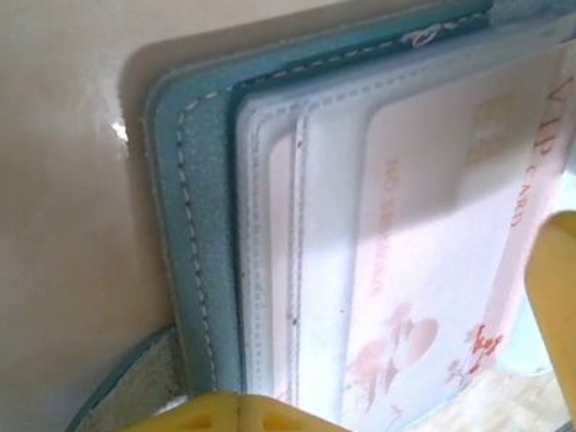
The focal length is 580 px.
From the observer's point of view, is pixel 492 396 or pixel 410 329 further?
pixel 492 396

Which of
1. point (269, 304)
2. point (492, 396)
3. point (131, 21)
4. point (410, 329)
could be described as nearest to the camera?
point (131, 21)

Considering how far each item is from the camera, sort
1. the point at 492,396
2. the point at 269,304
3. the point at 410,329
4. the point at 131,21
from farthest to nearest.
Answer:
the point at 492,396, the point at 410,329, the point at 269,304, the point at 131,21

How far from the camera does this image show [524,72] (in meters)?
0.095

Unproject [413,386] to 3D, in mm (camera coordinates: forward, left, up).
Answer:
(127, -27, -37)

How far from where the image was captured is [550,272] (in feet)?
0.298

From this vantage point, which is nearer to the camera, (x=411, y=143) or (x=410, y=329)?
(x=411, y=143)

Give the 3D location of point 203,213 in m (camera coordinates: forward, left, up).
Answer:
(0.074, 0.011, 0.000)

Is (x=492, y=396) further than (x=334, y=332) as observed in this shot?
Yes

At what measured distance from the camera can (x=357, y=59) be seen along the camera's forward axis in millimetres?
79

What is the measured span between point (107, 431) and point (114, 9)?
63mm

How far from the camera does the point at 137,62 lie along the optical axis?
0.065 m

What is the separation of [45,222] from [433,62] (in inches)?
2.23

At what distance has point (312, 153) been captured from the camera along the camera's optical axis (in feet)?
0.250

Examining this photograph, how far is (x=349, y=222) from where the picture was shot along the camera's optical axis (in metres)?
0.086

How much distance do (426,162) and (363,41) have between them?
0.022m

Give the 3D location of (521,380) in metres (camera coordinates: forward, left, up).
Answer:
(0.201, -0.079, -0.056)

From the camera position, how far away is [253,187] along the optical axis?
0.074 m

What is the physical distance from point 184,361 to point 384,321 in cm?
3.7

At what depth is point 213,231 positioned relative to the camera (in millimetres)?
76

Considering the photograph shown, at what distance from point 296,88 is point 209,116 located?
1.2 cm

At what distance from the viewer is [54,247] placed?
71 millimetres

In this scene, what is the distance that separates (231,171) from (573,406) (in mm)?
61
